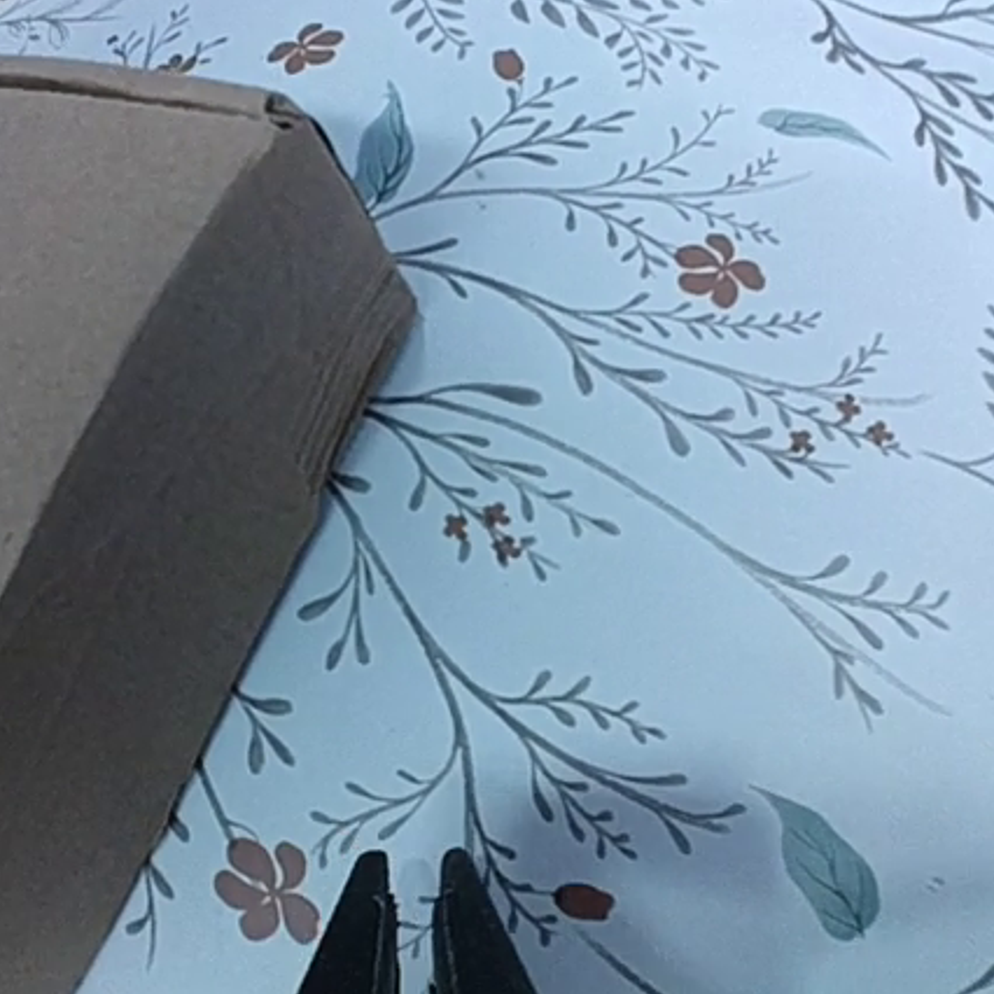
- gap fingertips the shared plain brown cardboard box at (73, 358): 0.076 m
